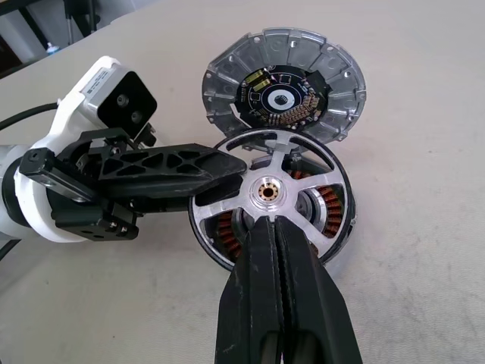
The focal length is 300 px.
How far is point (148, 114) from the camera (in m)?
0.203
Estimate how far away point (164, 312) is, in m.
0.179
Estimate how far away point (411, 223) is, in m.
0.183
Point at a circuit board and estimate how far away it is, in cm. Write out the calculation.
Location: (285, 96)
Edges: (237, 94), (327, 99)
Apparent span = sqrt((327 - 237)^2 + (99 - 94)^2) = 90 px
True span ≈ 4.9 cm
Depth = focal length * true span / apparent span = 300 * 4.9 / 90 = 16.3 cm
